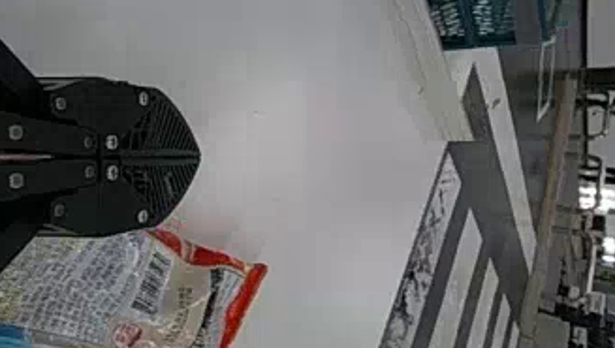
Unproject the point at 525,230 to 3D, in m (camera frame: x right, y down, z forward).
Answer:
(2.858, 0.739, 5.278)

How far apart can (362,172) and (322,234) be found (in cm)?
9.5

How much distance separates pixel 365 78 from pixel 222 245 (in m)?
0.256

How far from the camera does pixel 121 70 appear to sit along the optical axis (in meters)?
0.245

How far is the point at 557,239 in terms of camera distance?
6866 mm

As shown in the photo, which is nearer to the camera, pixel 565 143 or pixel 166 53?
pixel 166 53

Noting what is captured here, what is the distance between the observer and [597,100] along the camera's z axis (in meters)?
7.244

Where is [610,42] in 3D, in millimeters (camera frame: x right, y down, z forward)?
(6663, -2897, 8572)

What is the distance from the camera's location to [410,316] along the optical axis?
8.342 ft

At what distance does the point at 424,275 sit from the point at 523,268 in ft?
11.608

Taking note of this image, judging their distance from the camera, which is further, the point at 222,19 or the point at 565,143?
the point at 565,143

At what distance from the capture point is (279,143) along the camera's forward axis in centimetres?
36.0

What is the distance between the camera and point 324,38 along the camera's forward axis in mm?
396

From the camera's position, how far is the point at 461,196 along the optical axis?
3115mm

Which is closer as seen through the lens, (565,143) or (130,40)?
(130,40)

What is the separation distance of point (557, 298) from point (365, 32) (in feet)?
23.318

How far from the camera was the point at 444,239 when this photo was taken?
2891 millimetres

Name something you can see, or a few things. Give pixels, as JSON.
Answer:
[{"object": "bag", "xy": [158, 305]}]
